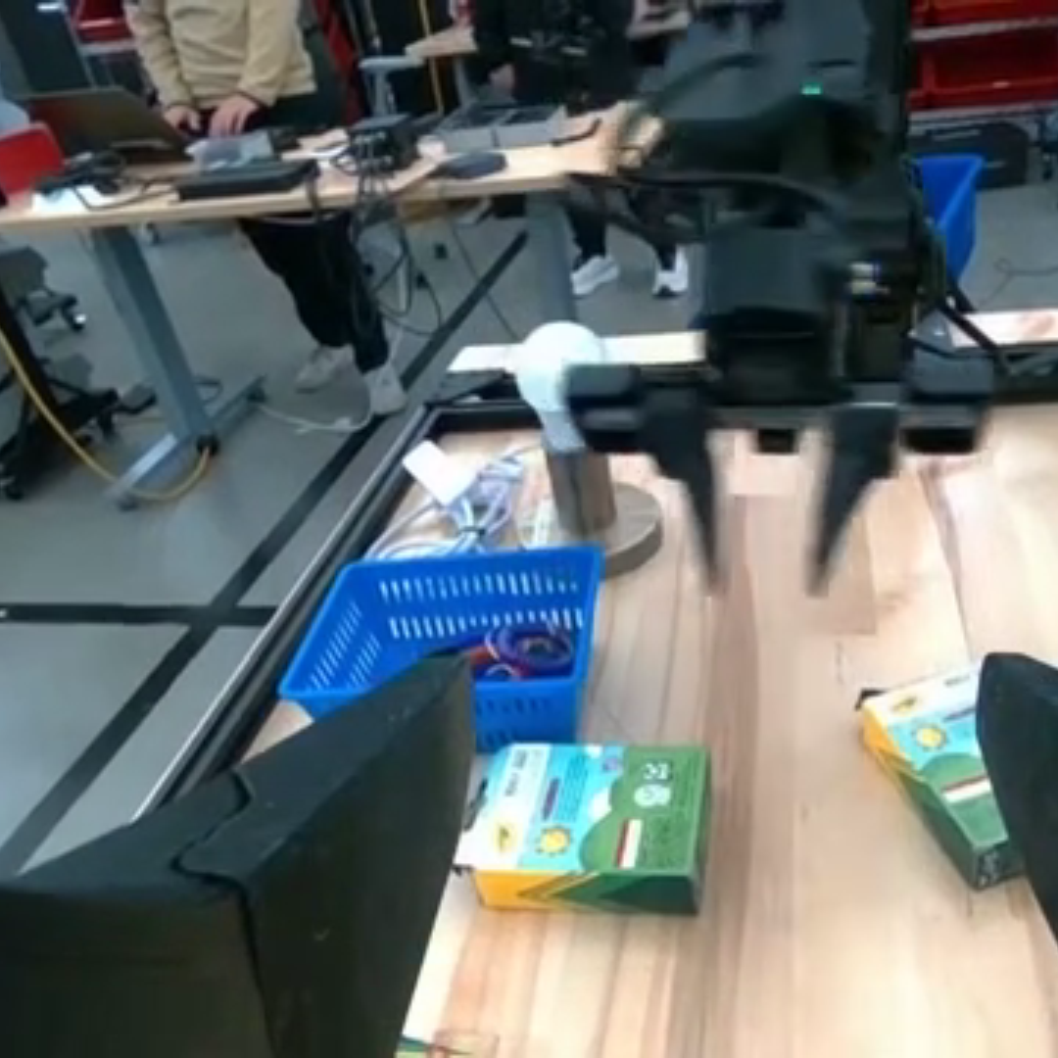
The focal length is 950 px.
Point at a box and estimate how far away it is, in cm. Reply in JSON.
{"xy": [586, 836], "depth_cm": 40.7}
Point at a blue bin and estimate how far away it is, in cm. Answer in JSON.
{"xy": [415, 603], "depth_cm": 56.0}
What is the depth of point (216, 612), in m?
2.069
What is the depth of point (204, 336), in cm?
348.9
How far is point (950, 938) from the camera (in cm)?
37.5
